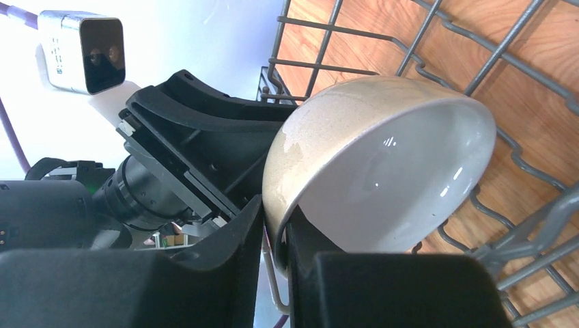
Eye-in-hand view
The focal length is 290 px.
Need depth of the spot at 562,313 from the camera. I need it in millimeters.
127 mm
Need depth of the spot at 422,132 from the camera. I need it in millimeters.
149 mm
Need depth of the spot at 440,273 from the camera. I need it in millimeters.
32 mm
